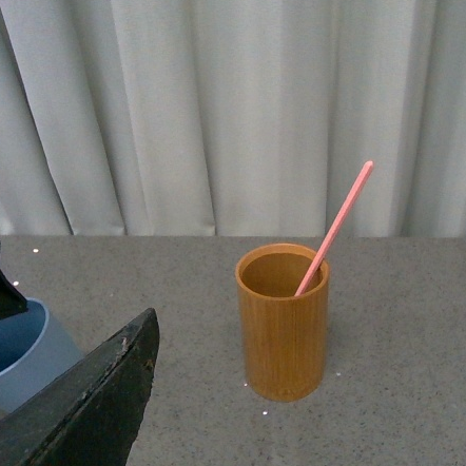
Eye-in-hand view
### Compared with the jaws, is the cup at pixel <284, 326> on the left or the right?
Left

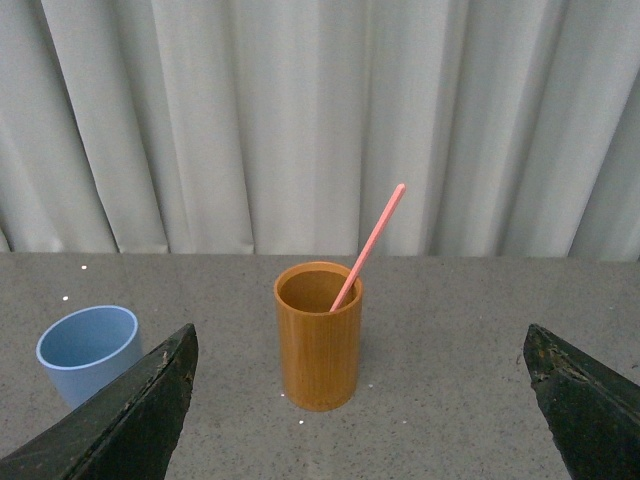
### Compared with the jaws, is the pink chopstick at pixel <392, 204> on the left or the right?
Right

